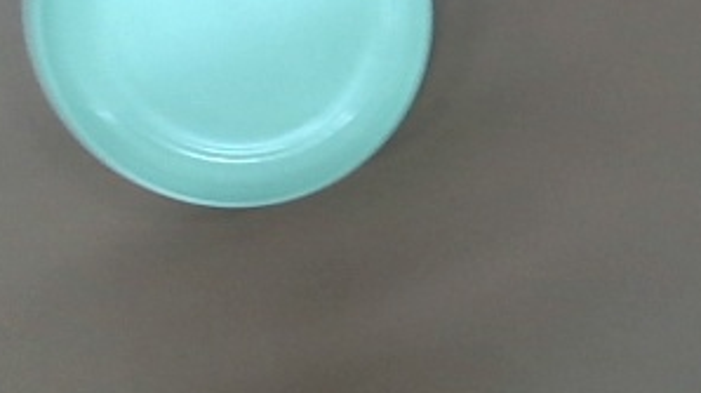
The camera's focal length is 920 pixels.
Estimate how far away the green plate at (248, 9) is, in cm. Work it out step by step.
Actual span ≈ 20.0 cm
Edges: (24, 9), (431, 9)
Apparent span = 431 - 24 = 407 px
Depth = focal length * actual span / apparent span = 920 * 20.0 / 407 = 45.2 cm
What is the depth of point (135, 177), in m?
0.469
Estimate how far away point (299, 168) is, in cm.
48.2
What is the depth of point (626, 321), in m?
0.537
